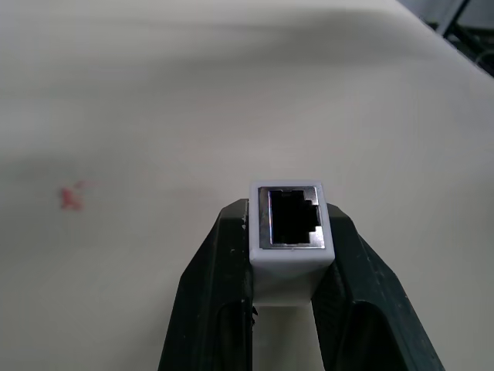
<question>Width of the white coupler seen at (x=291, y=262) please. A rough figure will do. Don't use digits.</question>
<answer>two centimetres</answer>
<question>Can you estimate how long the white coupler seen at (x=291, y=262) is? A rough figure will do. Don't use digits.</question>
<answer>three centimetres</answer>
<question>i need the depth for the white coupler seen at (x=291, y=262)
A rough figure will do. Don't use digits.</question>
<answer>seven centimetres</answer>
